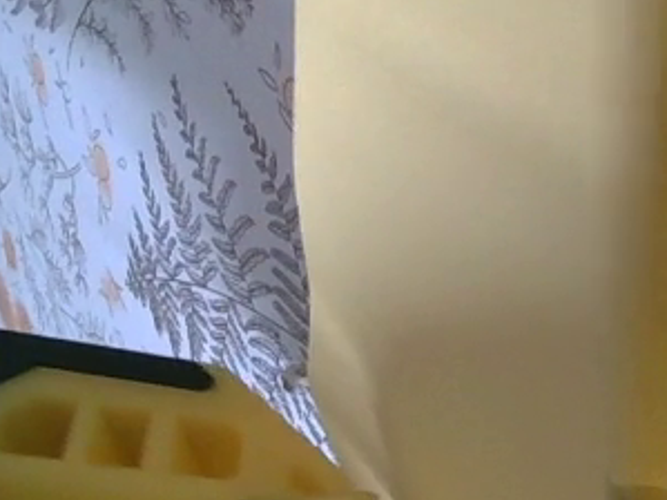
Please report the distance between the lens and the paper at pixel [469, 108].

9.3 cm or so.

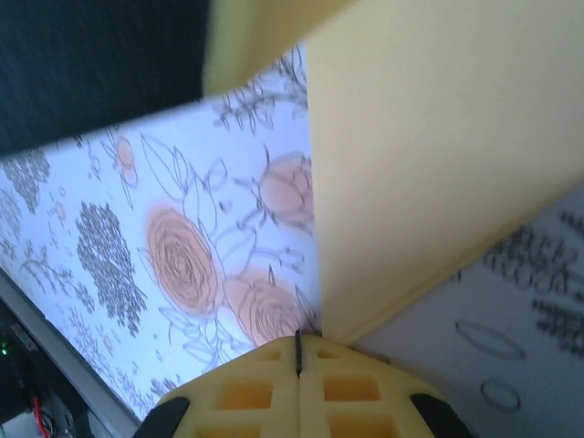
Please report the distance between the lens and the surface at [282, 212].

8.6 cm or so.

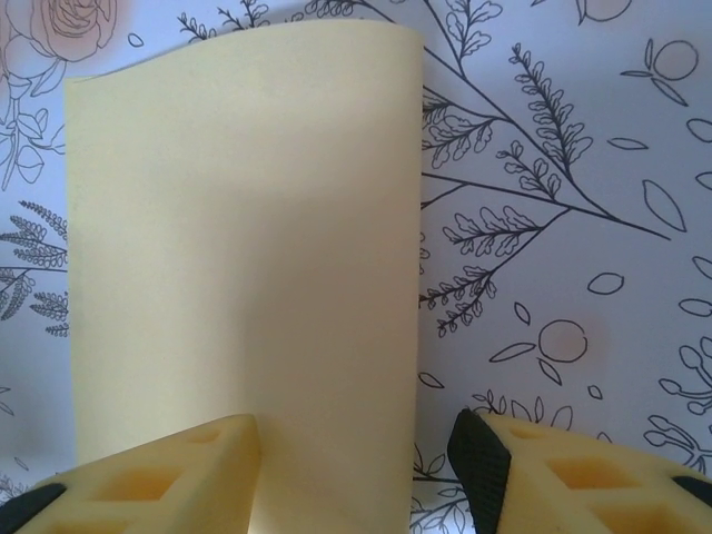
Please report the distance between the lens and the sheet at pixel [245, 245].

9.9 cm or so.

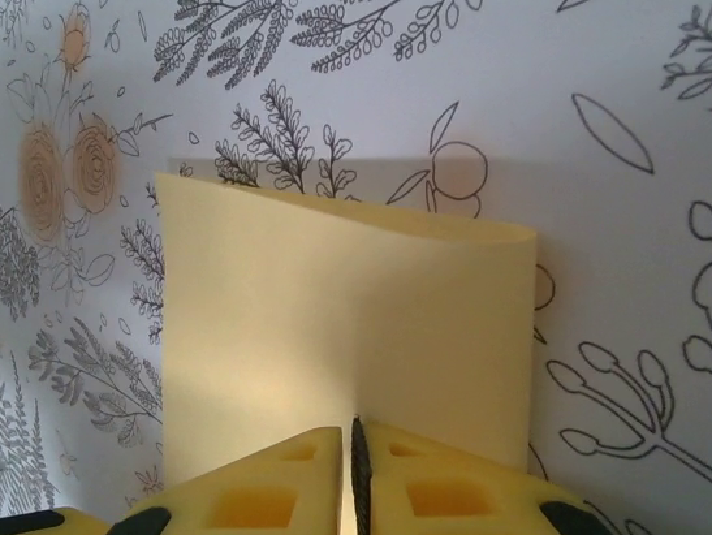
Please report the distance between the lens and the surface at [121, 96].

13.6 cm or so.

